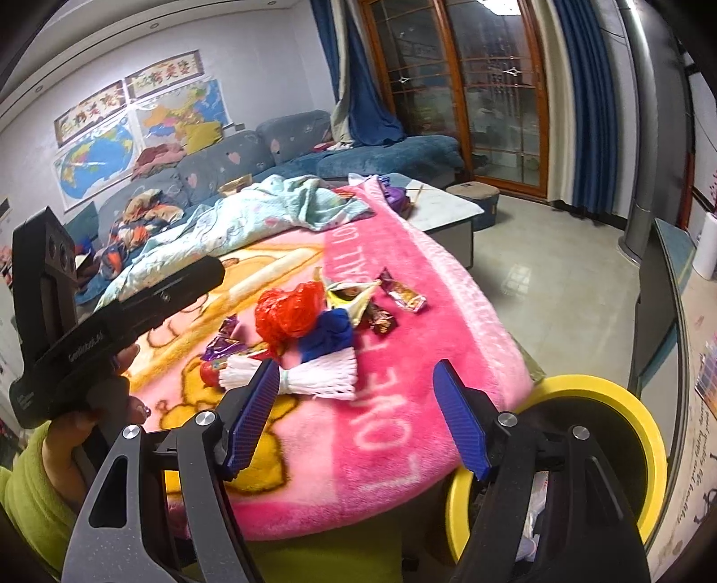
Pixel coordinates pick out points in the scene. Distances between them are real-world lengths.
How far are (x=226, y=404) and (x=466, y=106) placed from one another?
2.660 m

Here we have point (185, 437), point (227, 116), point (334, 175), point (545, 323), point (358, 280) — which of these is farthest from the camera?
point (227, 116)

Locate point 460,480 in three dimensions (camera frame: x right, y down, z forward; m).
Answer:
(0.096, 0.172, 0.199)

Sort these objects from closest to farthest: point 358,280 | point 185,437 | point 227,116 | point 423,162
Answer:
point 185,437 → point 358,280 → point 423,162 → point 227,116

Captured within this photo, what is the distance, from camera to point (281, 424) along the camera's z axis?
23.4 centimetres

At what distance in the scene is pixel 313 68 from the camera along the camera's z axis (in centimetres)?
248.2

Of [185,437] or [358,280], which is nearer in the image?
[185,437]

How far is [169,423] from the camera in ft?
0.810

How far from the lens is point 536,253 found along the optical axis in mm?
1271

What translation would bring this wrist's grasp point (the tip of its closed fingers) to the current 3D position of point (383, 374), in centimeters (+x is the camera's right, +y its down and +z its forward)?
(2.6, 4.3, 13.5)

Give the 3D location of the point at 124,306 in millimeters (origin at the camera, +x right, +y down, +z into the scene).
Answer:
(-92, 5, 81)

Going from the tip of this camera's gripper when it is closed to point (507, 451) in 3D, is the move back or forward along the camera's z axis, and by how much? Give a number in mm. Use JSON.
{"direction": "back", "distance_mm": 70}

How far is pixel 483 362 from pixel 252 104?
134.05 inches

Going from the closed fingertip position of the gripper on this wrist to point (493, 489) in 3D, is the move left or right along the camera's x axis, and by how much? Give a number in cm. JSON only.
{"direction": "right", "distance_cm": 3.2}

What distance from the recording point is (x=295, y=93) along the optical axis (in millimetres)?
2682

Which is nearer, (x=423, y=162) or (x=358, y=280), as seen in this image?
(x=358, y=280)

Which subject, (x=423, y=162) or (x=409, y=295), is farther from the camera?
(x=423, y=162)

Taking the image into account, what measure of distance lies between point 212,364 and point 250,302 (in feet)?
0.519

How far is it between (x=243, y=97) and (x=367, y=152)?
185.5cm

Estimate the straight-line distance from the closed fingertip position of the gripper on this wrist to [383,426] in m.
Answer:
0.115

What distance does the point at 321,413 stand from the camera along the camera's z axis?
23.9cm

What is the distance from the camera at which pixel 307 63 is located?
2479mm

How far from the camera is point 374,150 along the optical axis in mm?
1887

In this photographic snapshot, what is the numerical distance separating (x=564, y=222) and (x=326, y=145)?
90.62 inches

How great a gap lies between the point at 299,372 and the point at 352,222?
0.403m

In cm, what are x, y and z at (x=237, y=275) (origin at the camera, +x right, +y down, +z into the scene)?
(-23.4, -3.8, 50.7)

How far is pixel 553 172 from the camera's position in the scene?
143.2 centimetres
